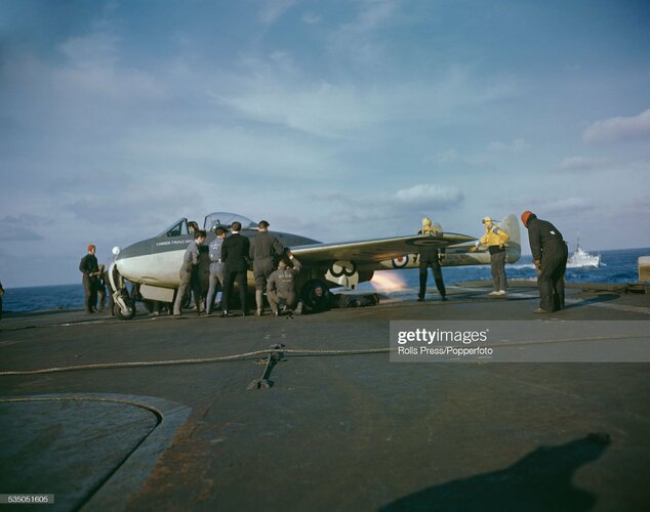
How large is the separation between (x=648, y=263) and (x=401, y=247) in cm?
651

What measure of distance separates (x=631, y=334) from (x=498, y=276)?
755 cm

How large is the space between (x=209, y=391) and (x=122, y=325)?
6.69 m

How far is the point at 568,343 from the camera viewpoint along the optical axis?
464 cm

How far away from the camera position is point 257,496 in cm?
169

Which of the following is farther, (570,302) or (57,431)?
(570,302)

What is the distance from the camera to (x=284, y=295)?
9.23 meters

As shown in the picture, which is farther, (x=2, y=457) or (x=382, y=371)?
(x=382, y=371)

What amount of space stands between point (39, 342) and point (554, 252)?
925cm

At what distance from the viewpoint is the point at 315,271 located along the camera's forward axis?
11.4 meters

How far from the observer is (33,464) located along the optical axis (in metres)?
2.07

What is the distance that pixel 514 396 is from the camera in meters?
2.91

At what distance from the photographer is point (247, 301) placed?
10.0 m

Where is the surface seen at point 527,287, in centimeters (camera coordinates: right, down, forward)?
(736, 114, 1509)

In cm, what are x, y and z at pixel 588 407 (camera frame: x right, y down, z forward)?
(166, 95, 261)

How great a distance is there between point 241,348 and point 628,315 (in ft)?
19.4

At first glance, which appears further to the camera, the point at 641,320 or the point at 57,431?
the point at 641,320

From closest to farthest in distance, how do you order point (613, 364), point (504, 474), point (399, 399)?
1. point (504, 474)
2. point (399, 399)
3. point (613, 364)

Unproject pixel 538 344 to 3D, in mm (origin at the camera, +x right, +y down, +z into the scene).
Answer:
(2416, 1002, 4695)

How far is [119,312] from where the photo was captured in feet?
33.8

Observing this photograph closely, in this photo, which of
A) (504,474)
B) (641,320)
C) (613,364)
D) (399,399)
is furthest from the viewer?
(641,320)

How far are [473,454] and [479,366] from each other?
2025 mm

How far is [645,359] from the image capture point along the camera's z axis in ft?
12.3
